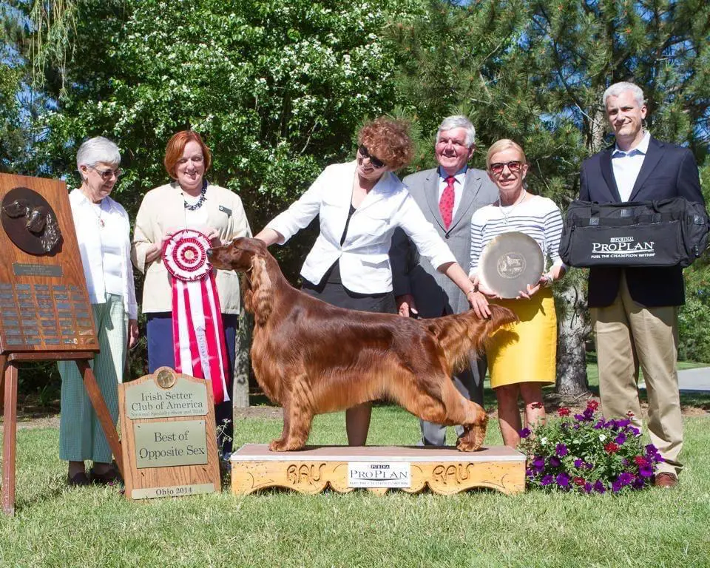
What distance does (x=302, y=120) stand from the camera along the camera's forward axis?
465 inches

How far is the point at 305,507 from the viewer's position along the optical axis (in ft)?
12.2

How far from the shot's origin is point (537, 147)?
9.31m

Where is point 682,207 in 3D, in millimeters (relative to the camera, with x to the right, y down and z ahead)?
(1768, -413, 4004)

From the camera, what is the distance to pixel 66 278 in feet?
13.5

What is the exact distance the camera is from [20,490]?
177 inches

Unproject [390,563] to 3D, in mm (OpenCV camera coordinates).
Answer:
(141, 1097, 2904)

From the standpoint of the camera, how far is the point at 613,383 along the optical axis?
4.45 m

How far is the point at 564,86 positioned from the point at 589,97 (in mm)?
400

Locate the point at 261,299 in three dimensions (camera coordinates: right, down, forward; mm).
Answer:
(-509, 86, 4031)

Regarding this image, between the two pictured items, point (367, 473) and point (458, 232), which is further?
point (458, 232)

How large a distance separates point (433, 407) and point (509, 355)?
677 millimetres

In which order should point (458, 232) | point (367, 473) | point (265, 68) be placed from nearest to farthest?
point (367, 473), point (458, 232), point (265, 68)

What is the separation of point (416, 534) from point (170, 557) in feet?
3.45

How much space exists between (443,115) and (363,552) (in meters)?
7.52

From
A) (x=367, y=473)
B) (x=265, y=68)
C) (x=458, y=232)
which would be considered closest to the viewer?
(x=367, y=473)

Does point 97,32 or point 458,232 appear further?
point 97,32

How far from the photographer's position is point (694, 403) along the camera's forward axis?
44.3 feet

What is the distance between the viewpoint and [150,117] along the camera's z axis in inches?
467

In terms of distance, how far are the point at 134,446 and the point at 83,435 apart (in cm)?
68

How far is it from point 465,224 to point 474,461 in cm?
162

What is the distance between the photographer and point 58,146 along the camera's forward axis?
12367 mm
